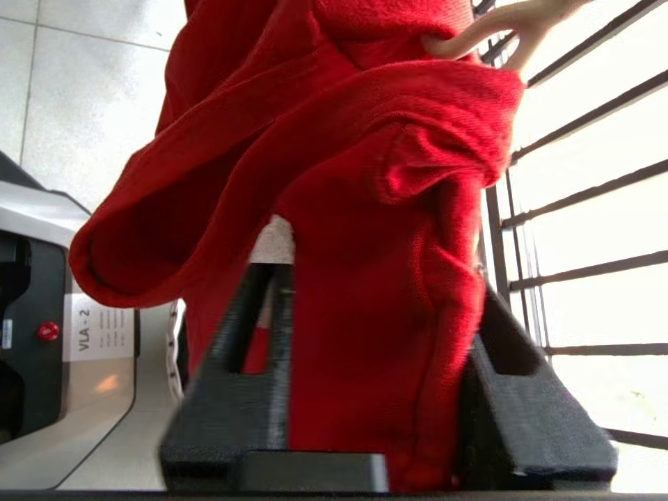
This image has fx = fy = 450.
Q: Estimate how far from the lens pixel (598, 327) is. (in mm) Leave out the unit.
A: 774
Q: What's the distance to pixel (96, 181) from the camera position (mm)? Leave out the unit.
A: 951
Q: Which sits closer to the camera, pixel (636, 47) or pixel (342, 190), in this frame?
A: pixel (342, 190)
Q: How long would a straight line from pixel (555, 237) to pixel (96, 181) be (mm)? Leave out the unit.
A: 944
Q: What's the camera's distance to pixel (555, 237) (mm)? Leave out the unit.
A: 856
